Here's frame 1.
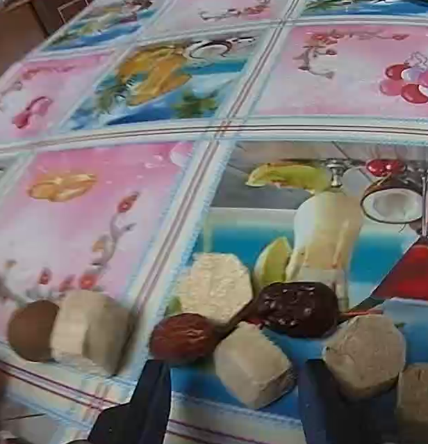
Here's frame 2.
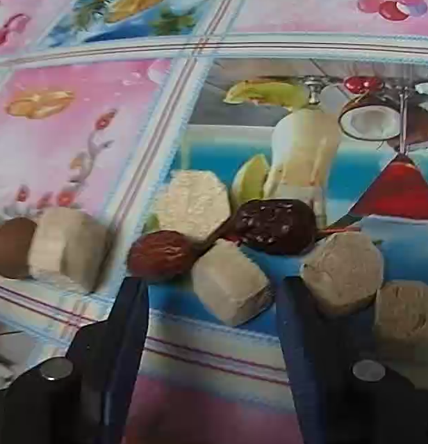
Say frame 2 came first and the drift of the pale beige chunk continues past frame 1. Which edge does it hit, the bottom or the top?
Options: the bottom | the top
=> the bottom
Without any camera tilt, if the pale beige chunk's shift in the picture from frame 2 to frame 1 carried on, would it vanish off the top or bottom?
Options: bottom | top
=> bottom
